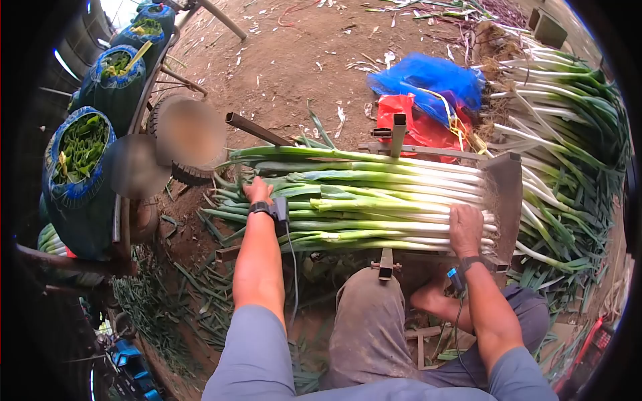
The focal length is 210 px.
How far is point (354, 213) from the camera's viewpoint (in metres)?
0.53

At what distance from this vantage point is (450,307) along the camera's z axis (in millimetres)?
457

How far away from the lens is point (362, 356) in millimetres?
318

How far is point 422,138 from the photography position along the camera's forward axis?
2.219 ft

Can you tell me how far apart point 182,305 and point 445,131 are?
1.74m

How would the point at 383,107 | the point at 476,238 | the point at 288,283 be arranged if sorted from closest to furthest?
1. the point at 476,238
2. the point at 383,107
3. the point at 288,283

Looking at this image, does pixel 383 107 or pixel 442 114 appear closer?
pixel 442 114

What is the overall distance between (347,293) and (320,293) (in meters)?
0.46

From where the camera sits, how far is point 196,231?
1.02 m

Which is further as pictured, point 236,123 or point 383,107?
point 383,107

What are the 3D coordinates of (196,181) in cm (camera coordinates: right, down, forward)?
(-54.8, -10.7, 73.0)

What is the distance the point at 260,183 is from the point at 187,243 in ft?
2.95

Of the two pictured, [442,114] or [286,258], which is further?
[286,258]

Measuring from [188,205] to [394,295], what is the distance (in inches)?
48.54

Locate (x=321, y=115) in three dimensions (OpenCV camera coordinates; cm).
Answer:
(-2.7, -39.4, 82.1)

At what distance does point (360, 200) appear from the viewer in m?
0.52

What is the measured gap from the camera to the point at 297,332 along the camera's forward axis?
2.605 feet

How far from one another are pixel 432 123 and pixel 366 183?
0.37 metres

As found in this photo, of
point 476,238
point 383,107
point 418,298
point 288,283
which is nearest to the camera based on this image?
point 476,238

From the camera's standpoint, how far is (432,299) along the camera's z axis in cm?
53.5

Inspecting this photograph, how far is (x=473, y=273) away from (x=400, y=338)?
214mm

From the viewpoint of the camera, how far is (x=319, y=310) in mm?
787

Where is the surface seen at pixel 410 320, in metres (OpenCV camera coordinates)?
(0.325, 0.445, 0.666)
